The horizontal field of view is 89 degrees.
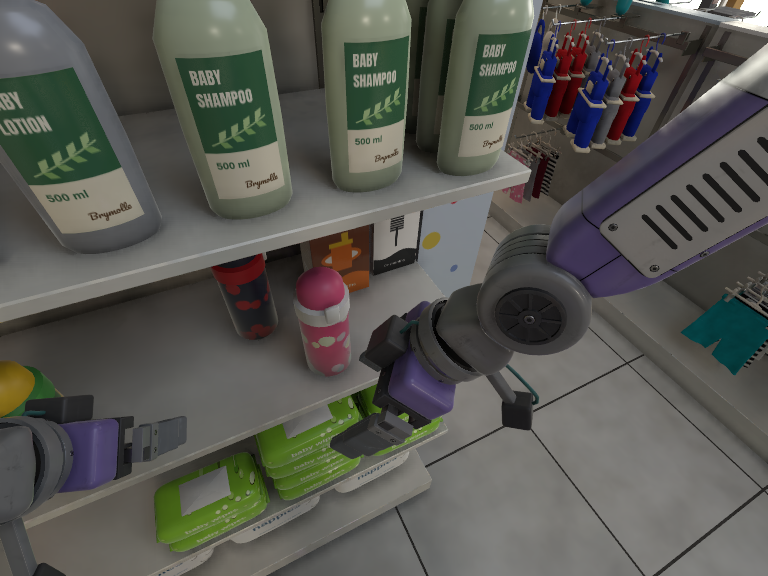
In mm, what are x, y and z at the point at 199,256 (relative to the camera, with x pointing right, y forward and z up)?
(-167, 354, 28)

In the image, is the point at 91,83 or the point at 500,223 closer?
the point at 91,83

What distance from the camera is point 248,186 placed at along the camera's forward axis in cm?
36.5

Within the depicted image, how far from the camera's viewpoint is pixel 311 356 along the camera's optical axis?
61.3 cm

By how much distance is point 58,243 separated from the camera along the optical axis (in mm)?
358

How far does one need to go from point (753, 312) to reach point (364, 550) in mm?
1490

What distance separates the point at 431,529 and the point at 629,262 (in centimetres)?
128.2

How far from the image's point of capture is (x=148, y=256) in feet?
1.145

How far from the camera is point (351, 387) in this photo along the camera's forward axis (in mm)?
636

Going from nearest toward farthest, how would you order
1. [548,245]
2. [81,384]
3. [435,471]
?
[548,245] → [81,384] → [435,471]

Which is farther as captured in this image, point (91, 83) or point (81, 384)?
point (81, 384)

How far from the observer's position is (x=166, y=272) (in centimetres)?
34.9

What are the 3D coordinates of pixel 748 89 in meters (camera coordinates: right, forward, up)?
(0.151, 0.162, 0.082)

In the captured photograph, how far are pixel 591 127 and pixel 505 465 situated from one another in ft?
4.199

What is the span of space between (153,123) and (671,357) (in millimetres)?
1916

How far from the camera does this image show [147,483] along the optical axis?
2.881 ft

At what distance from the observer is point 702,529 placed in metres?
1.251

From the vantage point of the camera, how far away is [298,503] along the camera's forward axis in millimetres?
860

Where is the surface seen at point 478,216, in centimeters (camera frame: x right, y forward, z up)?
(20.6, 85.3, 15.6)

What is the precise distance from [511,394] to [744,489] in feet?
5.339

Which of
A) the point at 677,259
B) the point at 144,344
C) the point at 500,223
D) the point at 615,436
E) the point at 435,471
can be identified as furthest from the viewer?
the point at 500,223

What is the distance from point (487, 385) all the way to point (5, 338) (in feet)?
4.758

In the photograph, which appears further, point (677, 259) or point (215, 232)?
point (215, 232)
